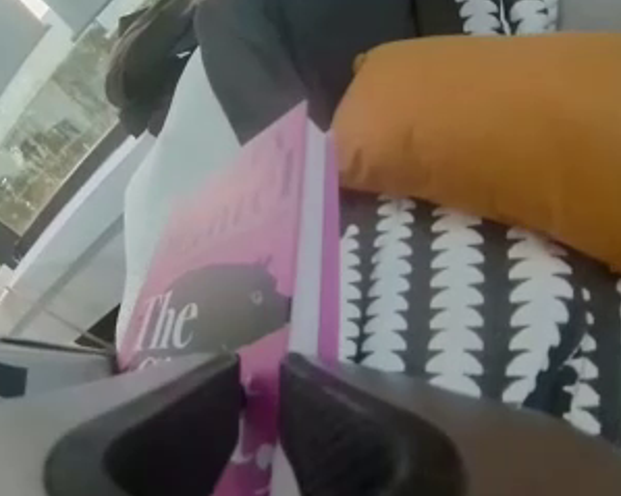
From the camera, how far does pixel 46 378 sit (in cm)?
14.0

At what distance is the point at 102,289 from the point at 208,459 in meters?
1.04

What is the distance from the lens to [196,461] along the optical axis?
85 mm

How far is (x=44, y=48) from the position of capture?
21.41 inches

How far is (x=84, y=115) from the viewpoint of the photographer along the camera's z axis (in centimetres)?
74.5

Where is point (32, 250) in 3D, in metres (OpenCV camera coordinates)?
(-1.101, 0.045, 0.965)

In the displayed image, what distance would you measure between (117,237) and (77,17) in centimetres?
74.4

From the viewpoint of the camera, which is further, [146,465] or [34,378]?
[34,378]

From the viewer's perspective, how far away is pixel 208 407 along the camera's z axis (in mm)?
93

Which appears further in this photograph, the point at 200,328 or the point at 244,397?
the point at 200,328

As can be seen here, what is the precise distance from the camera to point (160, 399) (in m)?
0.07

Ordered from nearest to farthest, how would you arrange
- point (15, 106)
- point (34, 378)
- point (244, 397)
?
point (244, 397), point (34, 378), point (15, 106)

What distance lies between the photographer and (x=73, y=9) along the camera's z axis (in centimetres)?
51.6

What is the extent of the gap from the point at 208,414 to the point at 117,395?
0.03 m

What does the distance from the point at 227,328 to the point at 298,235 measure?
1.98 inches

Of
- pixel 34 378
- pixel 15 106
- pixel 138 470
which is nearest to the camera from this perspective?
pixel 138 470

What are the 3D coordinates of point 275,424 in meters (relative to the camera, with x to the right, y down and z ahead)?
(-0.011, 0.065, 0.110)

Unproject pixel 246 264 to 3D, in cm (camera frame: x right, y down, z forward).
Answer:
(-2.8, 0.8, 13.7)

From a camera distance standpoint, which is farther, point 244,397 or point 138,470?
point 244,397

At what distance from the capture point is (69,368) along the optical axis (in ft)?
0.49

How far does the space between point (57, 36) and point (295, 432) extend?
0.99 m

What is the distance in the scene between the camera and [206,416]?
92 mm

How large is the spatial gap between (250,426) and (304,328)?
0.04m
